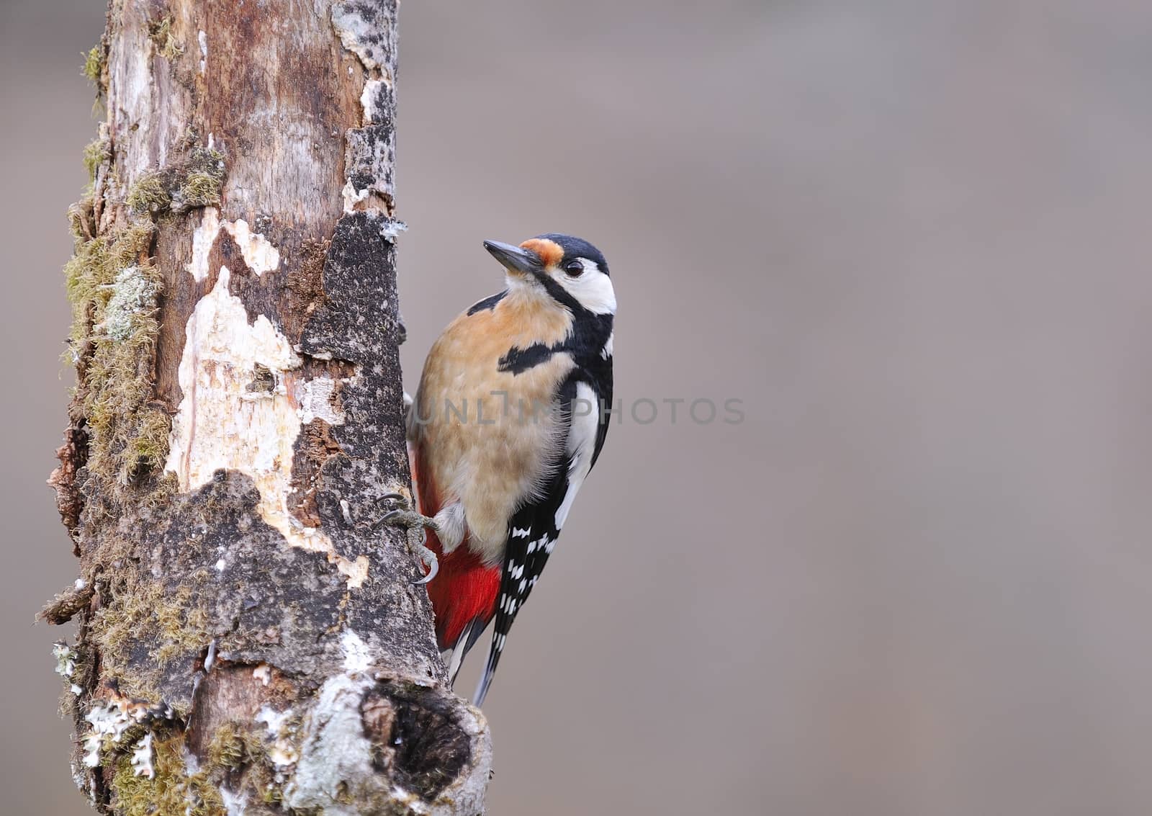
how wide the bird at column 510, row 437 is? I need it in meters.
0.08

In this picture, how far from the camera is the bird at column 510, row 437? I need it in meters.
0.60

